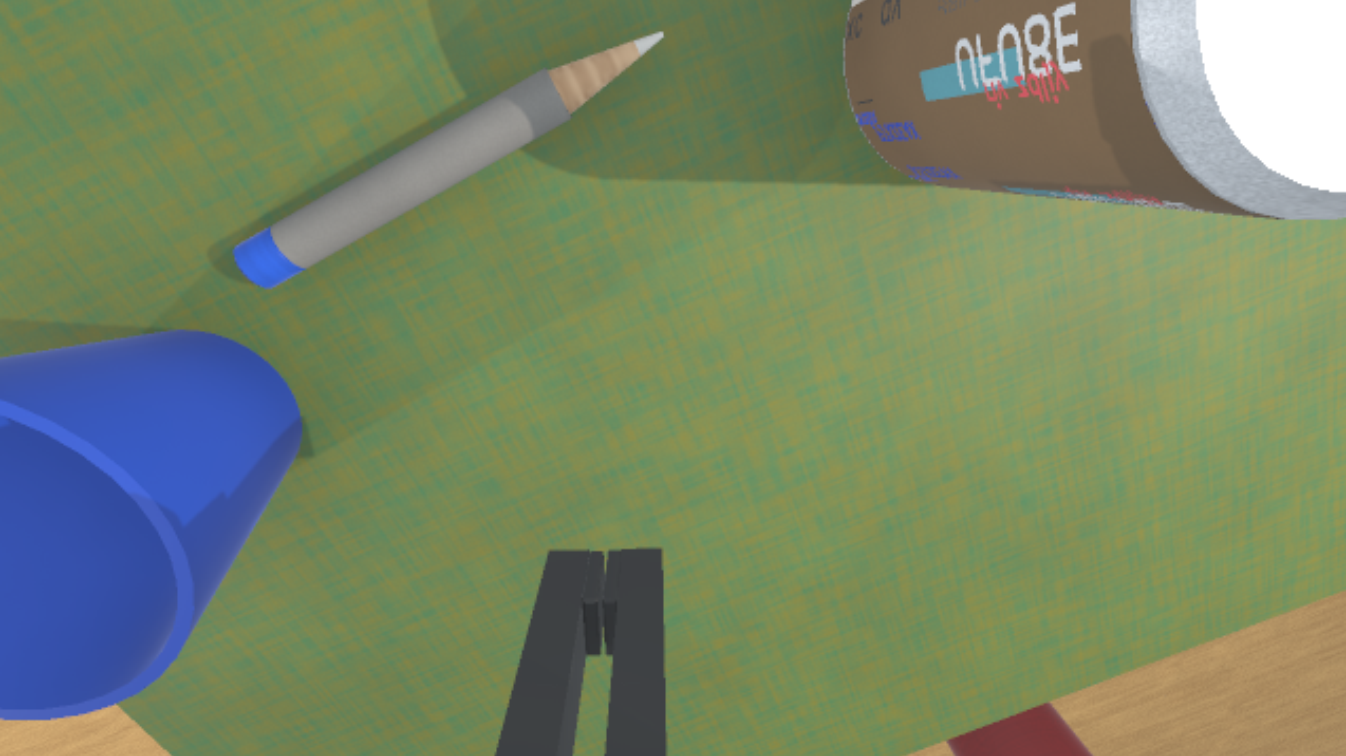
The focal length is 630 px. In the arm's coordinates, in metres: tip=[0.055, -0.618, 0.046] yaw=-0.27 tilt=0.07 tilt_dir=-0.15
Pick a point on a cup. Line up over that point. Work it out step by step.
Cup: pixel (60, 537)
Where the gripper would land: (606, 397)
Offset right in the image ≈ -0.142 m
Offset up in the image ≈ -0.020 m
Image right, in the arm's axes = (cos(yaw), sin(yaw)) = (cos(-0.27), sin(-0.27)) = (0.964, -0.267)
Image up, in the arm's axes = (-sin(yaw), cos(yaw)) = (0.267, 0.964)
Move = offset right × image right + offset up × image up = -0.142 × (0.964, -0.267) + (-0.020) × (0.267, 0.964) = (-0.142, 0.019) m
Goal = tip + move = (0.055, -0.618) + (-0.142, 0.019) = (-0.087, -0.599) m
Distance to move = √((-0.142)² + 0.019²) = 0.143 m
Lined up already (within 0.02 m)? 0.143 ≥ 0.02, so no
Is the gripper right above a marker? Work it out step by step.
Marker: pixel (432, 165)
Where the gripper would land: (606, 397)
Offset right in the image ≈ -0.041 m
Offset up in the image ≈ 0.070 m
Image right, in the arm's axes = (cos(yaw), sin(yaw)) = (cos(-0.27), sin(-0.27)) = (0.964, -0.267)
Image up, in the arm's axes = (-sin(yaw), cos(yaw)) = (0.267, 0.964)
Move = offset right × image right + offset up × image up = -0.041 × (0.964, -0.267) + 0.070 × (0.267, 0.964) = (-0.021, 0.078) m
Goal = tip + move = (0.055, -0.618) + (-0.021, 0.078) = (0.034, -0.540) m
Distance to move = √((-0.021)² + 0.078²) = 0.081 m
Lined up (within 0.02 m)? 0.081 ≥ 0.02, so no
